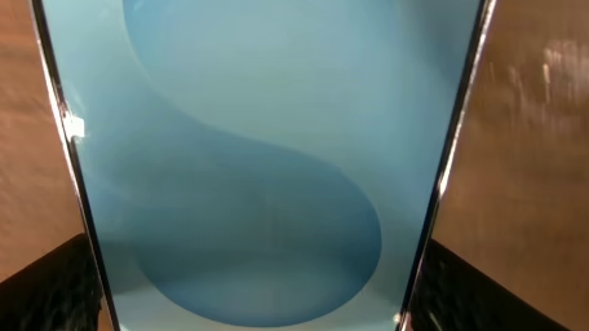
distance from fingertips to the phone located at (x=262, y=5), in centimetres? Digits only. 5.8
